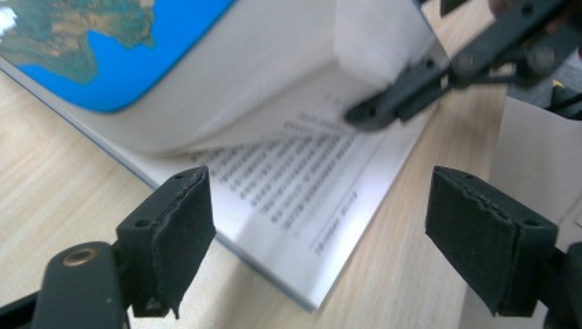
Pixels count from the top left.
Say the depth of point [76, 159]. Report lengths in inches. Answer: 6.3 in
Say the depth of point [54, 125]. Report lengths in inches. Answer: 6.6 in
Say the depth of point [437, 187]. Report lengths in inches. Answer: 3.3 in
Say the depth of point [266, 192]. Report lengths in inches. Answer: 6.6 in
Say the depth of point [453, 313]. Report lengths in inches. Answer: 5.9 in
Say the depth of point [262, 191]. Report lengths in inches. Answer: 6.6 in
